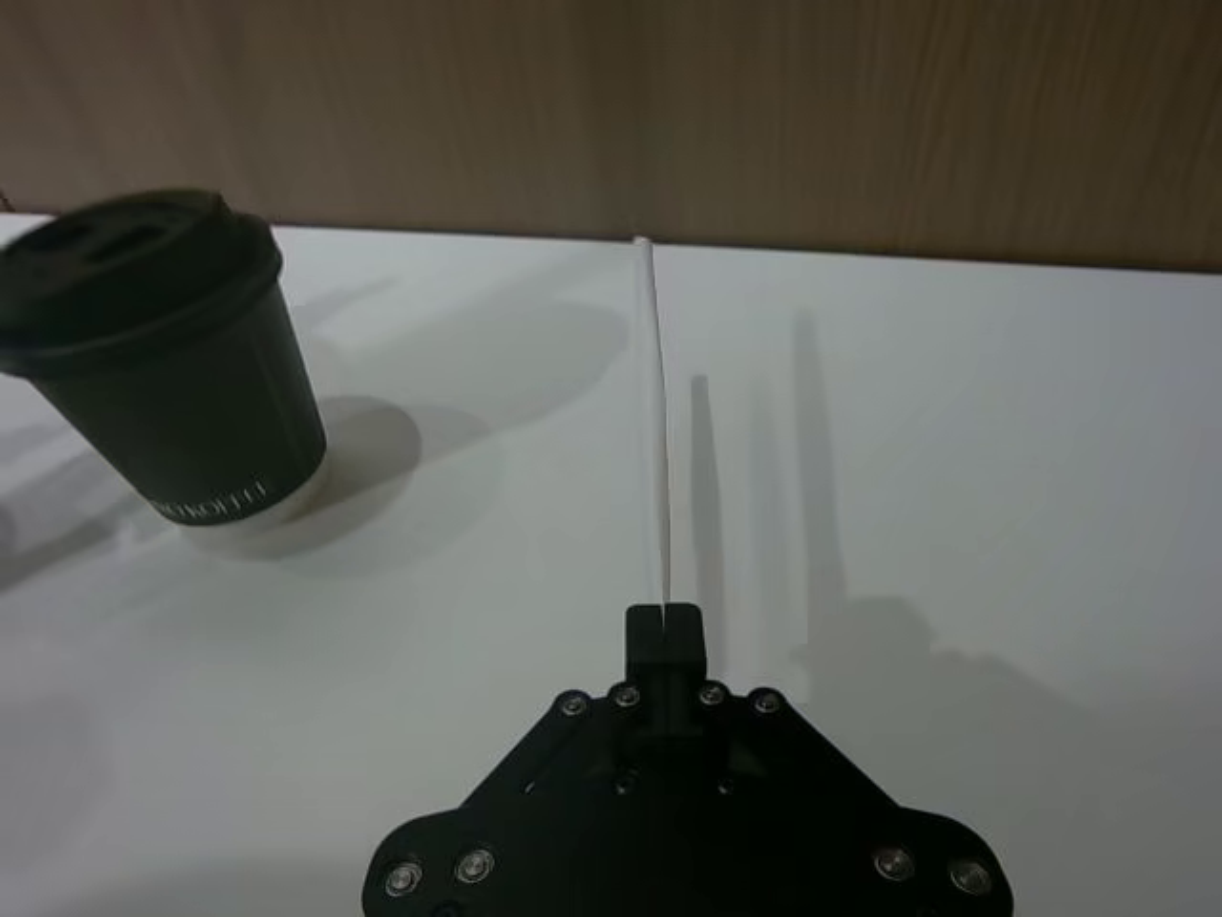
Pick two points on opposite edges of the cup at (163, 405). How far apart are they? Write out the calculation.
Real size ≈ 11.3 cm
Edge pixels: (113, 199), (193, 526)
Size in pixels = sqrt((193 - 113)^2 + (526 - 199)^2) = 337 px
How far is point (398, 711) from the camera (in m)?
0.225
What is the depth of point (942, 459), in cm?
27.7
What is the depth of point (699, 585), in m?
0.247
